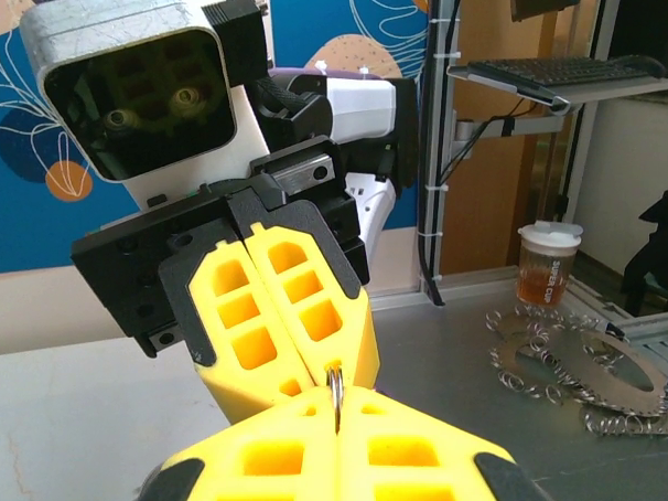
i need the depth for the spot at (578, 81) 574 millimeters
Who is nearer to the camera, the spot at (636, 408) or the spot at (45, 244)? the spot at (636, 408)
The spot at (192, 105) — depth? 118 millimeters
